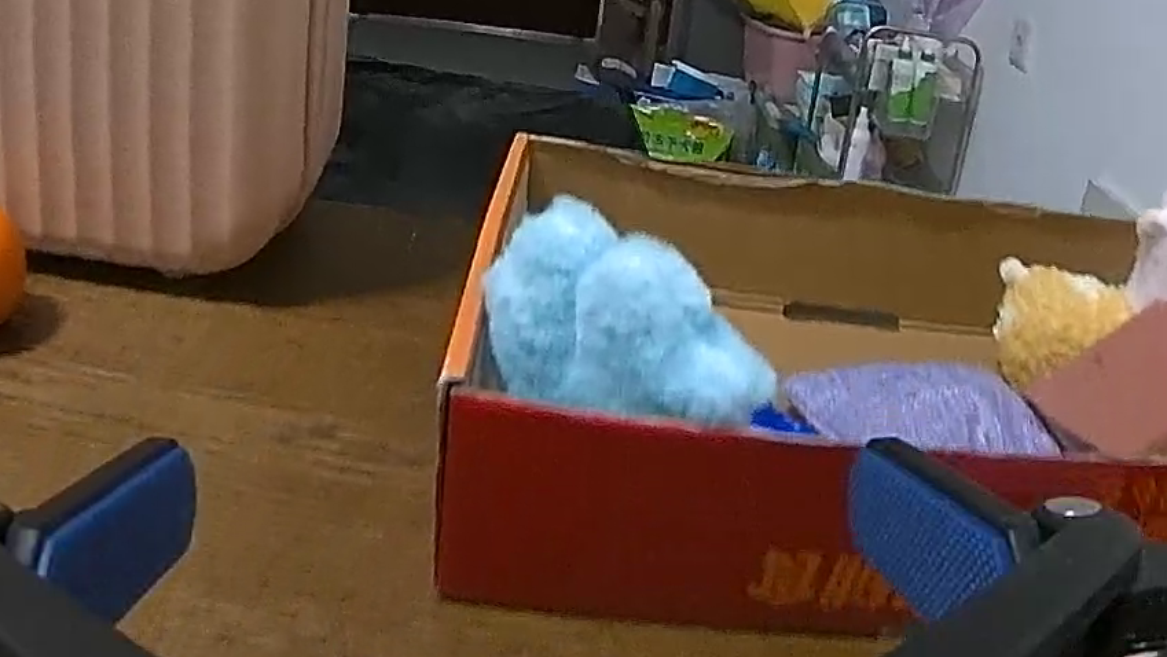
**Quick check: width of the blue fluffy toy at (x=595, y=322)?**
4.5 cm

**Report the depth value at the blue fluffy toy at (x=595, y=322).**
25.1 cm

